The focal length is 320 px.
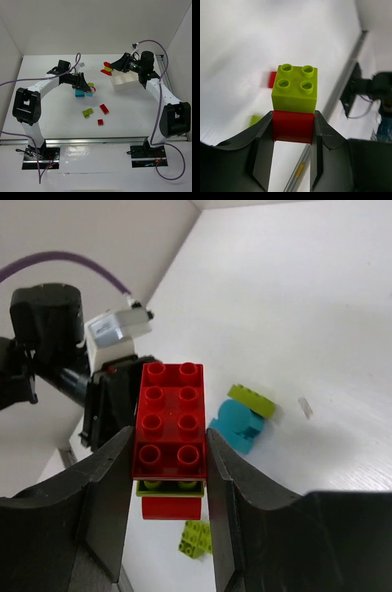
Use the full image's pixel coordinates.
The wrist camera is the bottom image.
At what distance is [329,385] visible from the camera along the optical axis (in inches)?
15.90

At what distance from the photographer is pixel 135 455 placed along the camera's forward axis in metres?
0.133

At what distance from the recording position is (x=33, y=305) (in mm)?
298

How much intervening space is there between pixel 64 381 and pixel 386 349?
1.194 feet

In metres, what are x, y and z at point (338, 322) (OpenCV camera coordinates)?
(0.187, -0.097, 0.427)

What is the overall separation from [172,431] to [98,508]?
0.207 ft

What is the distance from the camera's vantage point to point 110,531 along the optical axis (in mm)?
94

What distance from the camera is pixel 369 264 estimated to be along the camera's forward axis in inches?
16.74

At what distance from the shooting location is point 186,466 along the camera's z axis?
127 mm

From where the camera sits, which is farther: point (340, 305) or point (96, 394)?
point (340, 305)

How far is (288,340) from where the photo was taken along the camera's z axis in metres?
0.473

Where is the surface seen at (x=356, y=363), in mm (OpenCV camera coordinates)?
(192, -39, 390)

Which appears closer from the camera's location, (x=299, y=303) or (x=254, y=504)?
(x=254, y=504)

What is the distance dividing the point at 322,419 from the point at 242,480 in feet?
1.112

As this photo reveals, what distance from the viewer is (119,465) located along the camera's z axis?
0.348 ft

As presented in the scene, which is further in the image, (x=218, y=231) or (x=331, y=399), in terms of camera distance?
(x=218, y=231)

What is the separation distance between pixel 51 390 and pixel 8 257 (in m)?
0.317
